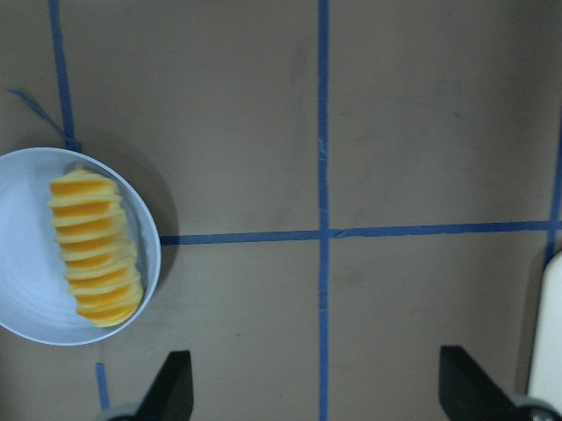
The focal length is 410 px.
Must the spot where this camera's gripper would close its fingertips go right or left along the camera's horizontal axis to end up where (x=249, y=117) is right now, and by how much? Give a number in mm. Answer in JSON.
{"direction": "left", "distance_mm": 43}

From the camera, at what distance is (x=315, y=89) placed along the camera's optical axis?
0.387 meters

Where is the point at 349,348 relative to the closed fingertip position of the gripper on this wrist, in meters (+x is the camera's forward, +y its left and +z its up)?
(0.291, -0.061, -0.095)

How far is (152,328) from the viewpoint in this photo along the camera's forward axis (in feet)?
1.453

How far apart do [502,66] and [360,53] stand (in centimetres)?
13.7

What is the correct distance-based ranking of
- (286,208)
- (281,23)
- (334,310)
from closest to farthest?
(281,23), (286,208), (334,310)

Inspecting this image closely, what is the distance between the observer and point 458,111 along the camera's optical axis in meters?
0.395

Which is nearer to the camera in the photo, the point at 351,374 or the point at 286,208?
the point at 286,208

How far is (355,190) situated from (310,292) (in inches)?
4.66

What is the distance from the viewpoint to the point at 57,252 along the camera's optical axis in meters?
0.421

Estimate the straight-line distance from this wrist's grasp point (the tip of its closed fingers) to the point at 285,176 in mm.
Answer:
263

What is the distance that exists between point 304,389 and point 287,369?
3.2 centimetres

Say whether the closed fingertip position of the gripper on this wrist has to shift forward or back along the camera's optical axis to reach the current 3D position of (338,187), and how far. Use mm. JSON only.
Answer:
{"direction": "forward", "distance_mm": 250}

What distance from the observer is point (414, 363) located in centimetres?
45.8

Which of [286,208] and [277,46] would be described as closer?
[277,46]

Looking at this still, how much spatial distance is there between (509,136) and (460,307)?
18.6cm

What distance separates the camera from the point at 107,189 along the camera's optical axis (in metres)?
0.379

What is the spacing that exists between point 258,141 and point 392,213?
15.4cm

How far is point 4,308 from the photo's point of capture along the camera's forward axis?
41.6 cm

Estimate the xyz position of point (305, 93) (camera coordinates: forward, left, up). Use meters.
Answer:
(0.388, -0.021, 0.111)

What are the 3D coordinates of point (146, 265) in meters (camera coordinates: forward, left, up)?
(0.417, 0.139, -0.056)

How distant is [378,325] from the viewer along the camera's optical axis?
44.6 cm

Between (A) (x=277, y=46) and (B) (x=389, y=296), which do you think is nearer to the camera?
(A) (x=277, y=46)

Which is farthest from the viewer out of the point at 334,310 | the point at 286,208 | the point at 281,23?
the point at 334,310

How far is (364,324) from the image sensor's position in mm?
445

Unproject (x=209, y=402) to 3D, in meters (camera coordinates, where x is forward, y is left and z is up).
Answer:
(0.463, 0.083, -0.218)

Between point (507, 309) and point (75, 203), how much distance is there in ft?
1.490
